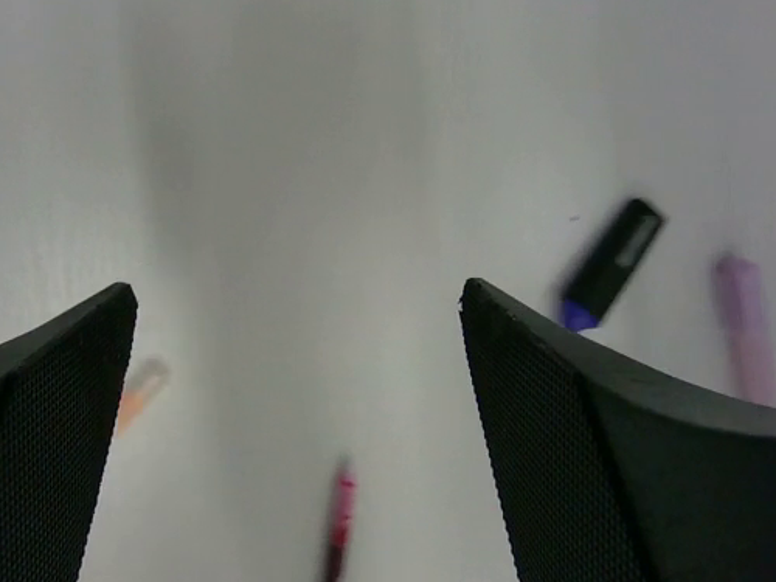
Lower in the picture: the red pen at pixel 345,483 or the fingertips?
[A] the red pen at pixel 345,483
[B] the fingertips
A
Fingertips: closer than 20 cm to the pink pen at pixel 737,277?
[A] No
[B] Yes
A
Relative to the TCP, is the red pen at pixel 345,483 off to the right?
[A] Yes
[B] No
A
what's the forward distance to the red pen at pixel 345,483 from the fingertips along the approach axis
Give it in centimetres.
1.7 cm.
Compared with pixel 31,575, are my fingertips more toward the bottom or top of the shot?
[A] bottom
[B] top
B
